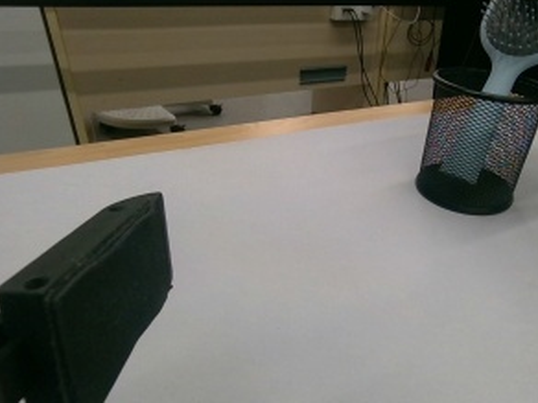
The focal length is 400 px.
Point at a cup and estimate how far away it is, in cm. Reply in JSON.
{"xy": [483, 124], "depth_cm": 28.8}
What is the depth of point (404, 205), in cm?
32.8
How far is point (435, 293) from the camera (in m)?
0.24
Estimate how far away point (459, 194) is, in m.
0.32
